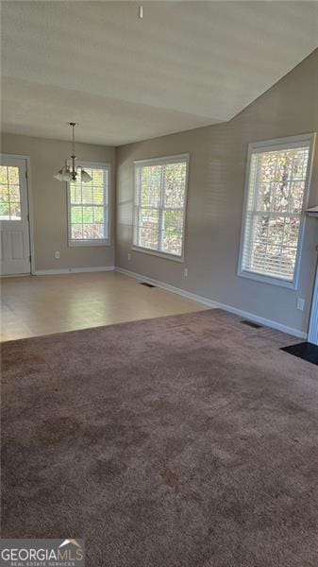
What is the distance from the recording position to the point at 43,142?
6434mm

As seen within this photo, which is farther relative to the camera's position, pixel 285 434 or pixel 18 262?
pixel 18 262

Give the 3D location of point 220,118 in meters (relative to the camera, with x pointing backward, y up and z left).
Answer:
(-4.54, 2.08, -0.77)

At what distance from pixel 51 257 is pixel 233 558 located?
6197mm

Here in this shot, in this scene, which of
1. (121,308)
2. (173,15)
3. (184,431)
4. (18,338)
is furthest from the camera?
(121,308)

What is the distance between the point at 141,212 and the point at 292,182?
3.33 metres

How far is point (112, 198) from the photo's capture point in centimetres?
741

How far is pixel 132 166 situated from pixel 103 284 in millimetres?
2334

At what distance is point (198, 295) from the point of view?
544 cm

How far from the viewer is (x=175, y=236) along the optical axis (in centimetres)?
583

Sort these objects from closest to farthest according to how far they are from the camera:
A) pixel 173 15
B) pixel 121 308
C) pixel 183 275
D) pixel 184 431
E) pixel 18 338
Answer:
pixel 184 431 < pixel 173 15 < pixel 18 338 < pixel 121 308 < pixel 183 275

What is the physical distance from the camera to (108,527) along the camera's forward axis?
5.10ft

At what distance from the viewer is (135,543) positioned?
4.87ft

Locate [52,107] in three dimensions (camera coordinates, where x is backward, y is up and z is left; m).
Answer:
(-4.19, 2.05, 1.24)

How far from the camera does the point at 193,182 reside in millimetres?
5305

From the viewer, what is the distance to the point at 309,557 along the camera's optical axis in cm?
146

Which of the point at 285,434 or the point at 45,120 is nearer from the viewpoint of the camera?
the point at 285,434

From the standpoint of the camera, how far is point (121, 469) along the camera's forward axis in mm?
1908

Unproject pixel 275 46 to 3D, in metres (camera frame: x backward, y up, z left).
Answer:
(-3.44, 2.26, -1.11)

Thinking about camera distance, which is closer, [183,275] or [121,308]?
[121,308]

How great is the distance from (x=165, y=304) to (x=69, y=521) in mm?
3678

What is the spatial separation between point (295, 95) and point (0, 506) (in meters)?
4.28

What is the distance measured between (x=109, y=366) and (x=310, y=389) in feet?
5.42
